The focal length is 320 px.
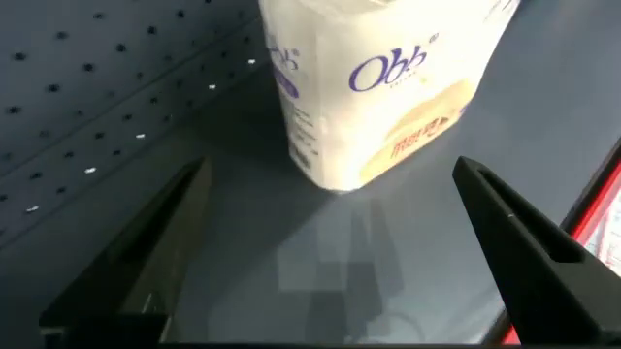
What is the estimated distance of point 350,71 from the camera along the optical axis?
0.139 meters

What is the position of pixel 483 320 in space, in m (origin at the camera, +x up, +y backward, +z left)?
(-0.084, -0.196, -0.109)

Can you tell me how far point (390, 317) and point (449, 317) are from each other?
3.6cm

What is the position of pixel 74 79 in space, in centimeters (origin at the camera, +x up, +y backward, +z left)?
(7.3, -22.2, 16.2)

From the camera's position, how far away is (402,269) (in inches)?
8.58

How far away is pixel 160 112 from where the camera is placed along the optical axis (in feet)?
0.933

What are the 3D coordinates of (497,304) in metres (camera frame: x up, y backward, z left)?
(-0.076, -0.200, -0.119)

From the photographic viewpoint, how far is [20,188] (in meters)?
0.237

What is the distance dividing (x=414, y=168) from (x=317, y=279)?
11.6 cm

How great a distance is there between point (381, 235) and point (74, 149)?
244 millimetres

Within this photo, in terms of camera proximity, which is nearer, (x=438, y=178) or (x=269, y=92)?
(x=438, y=178)

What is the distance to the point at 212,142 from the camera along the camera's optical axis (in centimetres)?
29.4

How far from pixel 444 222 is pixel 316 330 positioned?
0.117 metres

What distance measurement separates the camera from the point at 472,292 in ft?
0.672

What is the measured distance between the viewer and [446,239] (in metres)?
0.224

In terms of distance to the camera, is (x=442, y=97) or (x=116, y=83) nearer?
(x=442, y=97)

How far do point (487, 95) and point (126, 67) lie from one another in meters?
0.303

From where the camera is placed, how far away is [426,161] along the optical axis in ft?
0.846

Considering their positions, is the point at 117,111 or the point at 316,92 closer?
the point at 316,92

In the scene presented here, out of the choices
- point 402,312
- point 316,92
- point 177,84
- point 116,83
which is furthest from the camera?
point 177,84

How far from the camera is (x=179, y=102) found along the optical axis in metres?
0.295

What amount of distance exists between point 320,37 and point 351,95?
0.120 ft

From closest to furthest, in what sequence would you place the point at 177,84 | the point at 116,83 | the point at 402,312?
the point at 402,312
the point at 116,83
the point at 177,84
